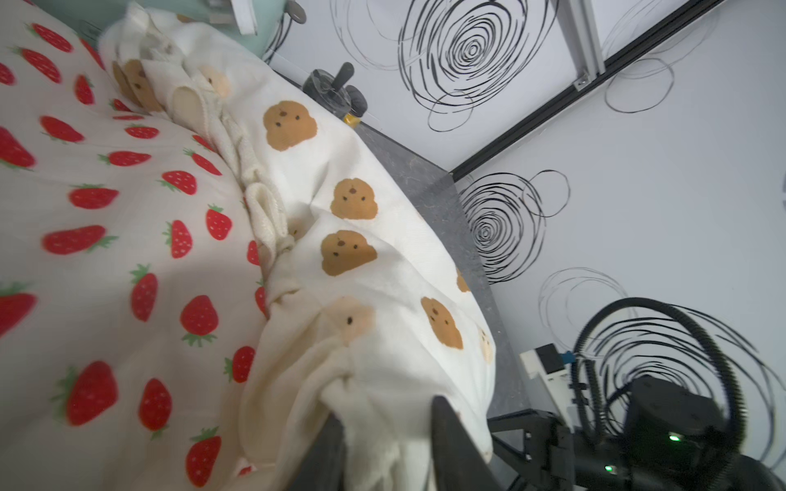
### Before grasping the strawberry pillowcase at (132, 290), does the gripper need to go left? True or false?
True.

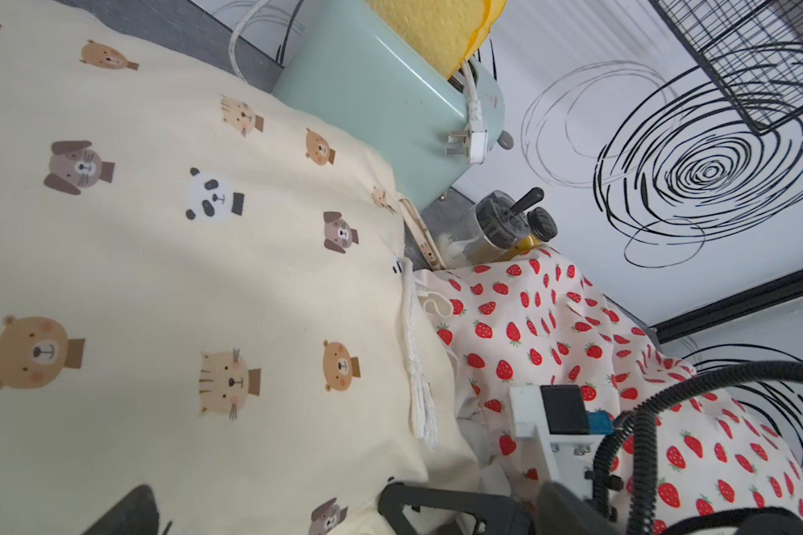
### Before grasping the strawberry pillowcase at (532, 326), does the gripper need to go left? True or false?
False.

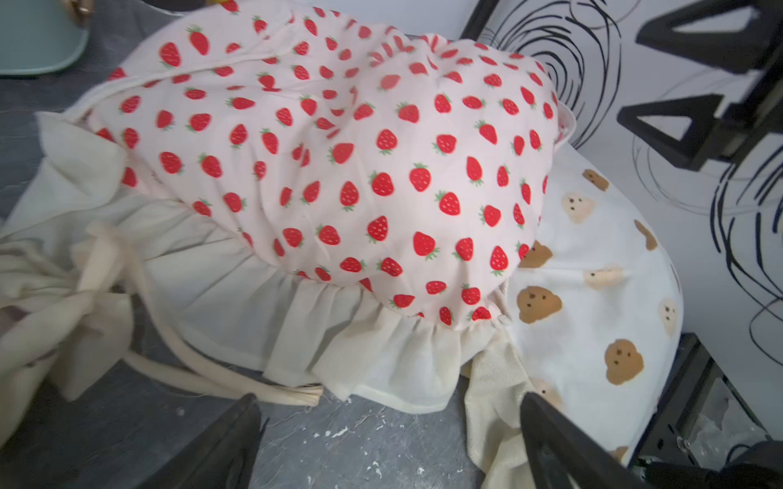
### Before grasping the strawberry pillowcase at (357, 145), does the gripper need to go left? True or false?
True.

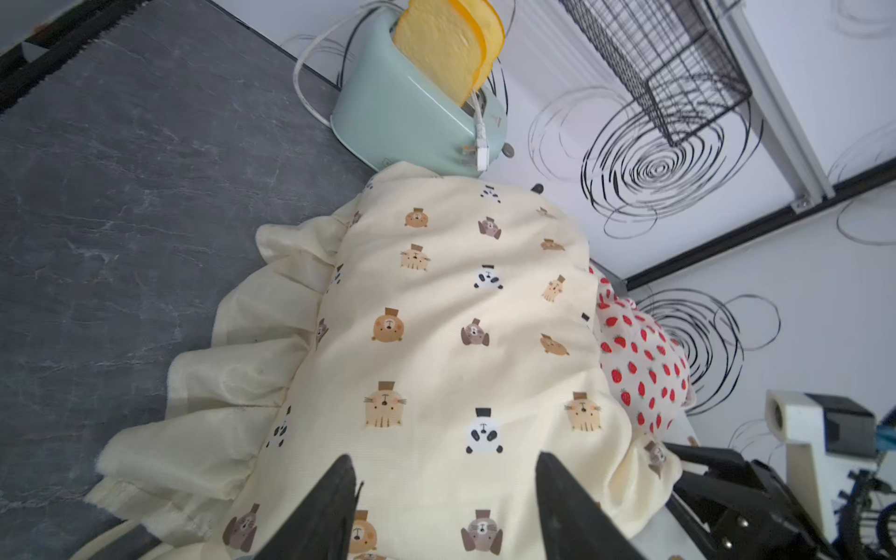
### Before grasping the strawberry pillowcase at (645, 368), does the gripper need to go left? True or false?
False.

